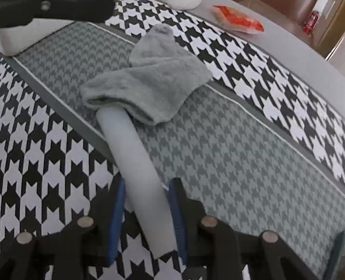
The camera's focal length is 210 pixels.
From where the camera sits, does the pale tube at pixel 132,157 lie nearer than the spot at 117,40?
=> yes
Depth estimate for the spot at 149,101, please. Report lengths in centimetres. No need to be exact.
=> Roughly 15 cm.
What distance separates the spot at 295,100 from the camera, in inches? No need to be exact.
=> The depth is 8 in.
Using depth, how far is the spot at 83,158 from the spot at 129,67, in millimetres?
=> About 92 mm.
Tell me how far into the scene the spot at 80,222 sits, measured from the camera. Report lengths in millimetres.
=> Depth: 71 mm.
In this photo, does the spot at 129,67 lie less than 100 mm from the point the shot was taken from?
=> no
